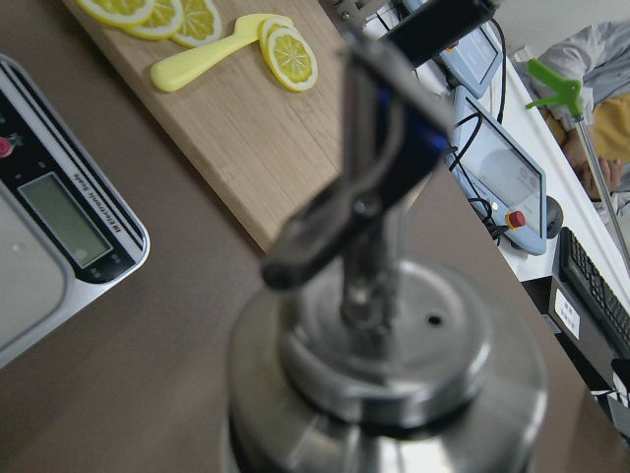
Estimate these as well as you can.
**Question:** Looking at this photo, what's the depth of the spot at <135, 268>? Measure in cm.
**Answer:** about 27.2 cm

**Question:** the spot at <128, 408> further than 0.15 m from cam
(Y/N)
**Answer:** Y

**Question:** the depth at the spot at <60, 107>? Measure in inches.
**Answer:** about 11.4 in

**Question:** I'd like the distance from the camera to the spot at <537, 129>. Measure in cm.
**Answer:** about 109.0 cm

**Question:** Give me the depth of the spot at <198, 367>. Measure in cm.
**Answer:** about 30.2 cm

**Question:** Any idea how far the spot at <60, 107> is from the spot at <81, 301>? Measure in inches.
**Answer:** about 5.1 in

